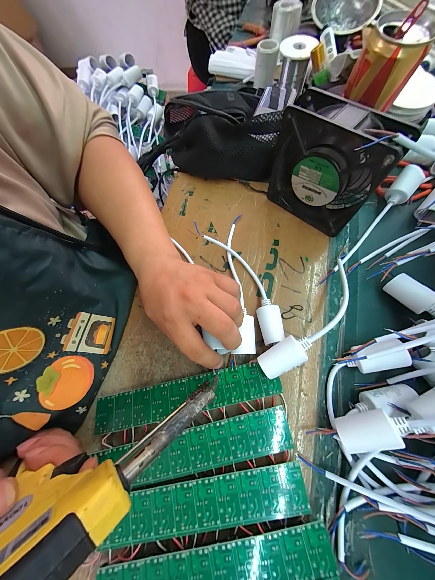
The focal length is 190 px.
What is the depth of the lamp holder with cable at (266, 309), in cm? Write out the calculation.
Opposite edges: (231, 225), (281, 341)
Physical size ~ 16.5 cm
Size in pixels = sqrt((281 - 231)**2 + (341 - 225)**2) = 126 px
Distance from the camera = focal length * physical size / size in pixels = 190 * 16.5 / 126 = 24.9 cm
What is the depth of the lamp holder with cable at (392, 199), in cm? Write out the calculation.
Opposite edges: (420, 167), (323, 281)
Physical size ~ 20.0 cm
Size in pixels = sqrt((420 - 323)**2 + (281 - 167)**2) = 150 px
Distance from the camera = focal length * physical size / size in pixels = 190 * 20.0 / 150 = 25.3 cm
